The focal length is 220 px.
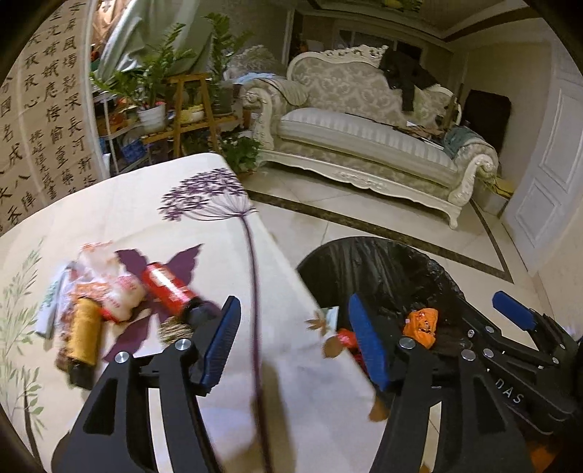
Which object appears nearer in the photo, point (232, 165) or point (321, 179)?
point (232, 165)

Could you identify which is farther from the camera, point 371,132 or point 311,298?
point 371,132

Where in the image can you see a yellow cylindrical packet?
[86,328]

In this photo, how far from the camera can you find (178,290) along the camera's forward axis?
136 mm

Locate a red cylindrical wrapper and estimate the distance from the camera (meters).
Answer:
[168,291], 0.134 meters

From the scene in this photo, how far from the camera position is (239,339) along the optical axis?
0.137 metres

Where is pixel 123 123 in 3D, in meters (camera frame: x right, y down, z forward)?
(-0.975, -0.695, 0.851)

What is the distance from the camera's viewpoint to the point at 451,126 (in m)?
1.308

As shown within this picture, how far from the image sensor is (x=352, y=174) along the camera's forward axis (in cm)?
143.6

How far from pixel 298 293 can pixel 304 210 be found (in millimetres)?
1188

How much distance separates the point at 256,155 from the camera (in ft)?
4.459

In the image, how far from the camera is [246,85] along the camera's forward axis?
1248 millimetres

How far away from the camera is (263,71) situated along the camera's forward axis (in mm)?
2603

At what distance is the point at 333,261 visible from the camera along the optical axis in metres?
0.330

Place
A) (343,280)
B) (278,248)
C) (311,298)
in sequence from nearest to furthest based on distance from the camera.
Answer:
(311,298) < (278,248) < (343,280)

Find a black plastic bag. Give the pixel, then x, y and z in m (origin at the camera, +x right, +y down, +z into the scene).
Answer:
(383, 262), at (0.146, 0.029, 0.348)

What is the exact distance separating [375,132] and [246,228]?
136.6 centimetres

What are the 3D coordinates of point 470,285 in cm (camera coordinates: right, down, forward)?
(105.5, 24.6, 101.4)

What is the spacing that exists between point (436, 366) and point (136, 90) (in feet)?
4.512

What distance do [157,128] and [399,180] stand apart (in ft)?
4.897
